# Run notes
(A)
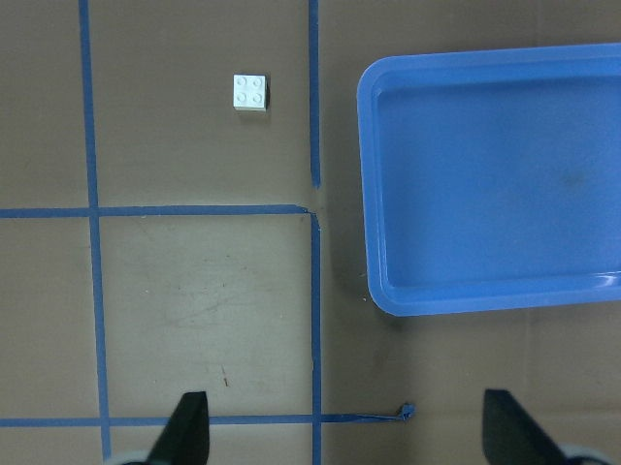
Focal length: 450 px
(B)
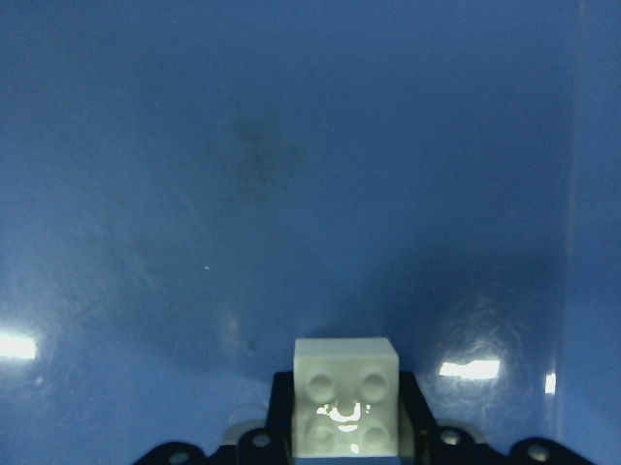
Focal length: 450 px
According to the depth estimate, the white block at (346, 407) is 140 millimeters from the camera.
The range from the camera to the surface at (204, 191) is 152 millimeters.
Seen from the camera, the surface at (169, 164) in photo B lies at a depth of 151 millimeters.
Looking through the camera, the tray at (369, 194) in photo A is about 461 millimeters away.
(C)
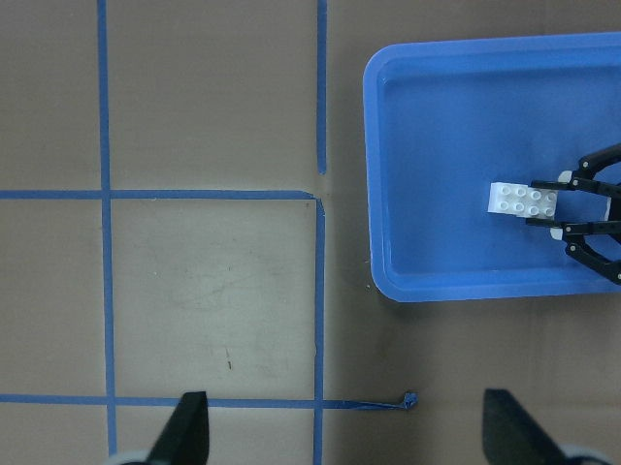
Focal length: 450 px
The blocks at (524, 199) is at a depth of 474 millimeters.
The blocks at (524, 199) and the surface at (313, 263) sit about 235 millimeters from each other.
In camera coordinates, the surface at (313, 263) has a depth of 506 millimeters.
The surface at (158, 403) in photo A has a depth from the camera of 514 millimeters.
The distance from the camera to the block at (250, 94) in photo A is 473 millimeters.
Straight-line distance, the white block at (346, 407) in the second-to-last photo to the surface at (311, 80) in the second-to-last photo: 105 millimeters.
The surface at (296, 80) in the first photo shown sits 482 millimeters from the camera.
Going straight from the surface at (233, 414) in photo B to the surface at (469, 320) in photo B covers 90 millimeters.
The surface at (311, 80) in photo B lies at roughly 147 millimeters from the camera.
